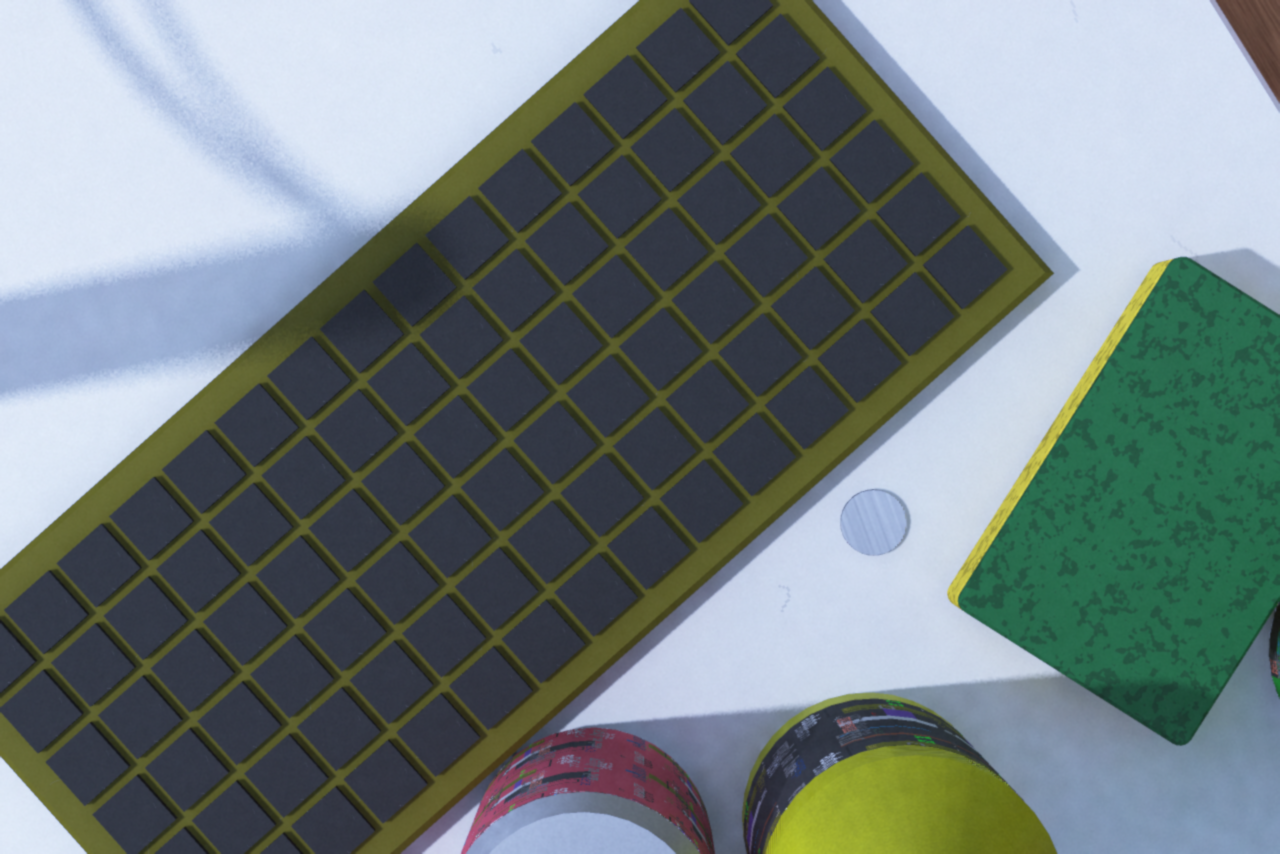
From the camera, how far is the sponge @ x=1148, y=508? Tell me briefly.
0.675 m or so.
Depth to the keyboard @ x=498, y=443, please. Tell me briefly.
That's 0.692 m.
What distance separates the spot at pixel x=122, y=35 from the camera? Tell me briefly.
It's 0.704 m away.
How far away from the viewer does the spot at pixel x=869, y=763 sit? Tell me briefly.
It's 0.583 m away.
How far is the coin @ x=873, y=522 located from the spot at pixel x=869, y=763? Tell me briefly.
roughly 0.132 m
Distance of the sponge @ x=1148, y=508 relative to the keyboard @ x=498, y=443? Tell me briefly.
0.174 m or so.
